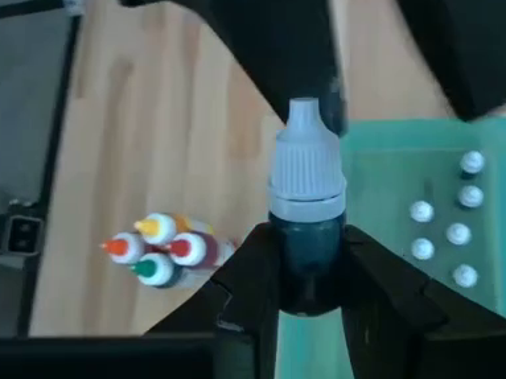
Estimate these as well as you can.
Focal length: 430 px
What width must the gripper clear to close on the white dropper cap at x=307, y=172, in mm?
14

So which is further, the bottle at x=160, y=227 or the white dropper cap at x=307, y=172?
bottle

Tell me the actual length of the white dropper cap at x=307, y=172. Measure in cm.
2.8

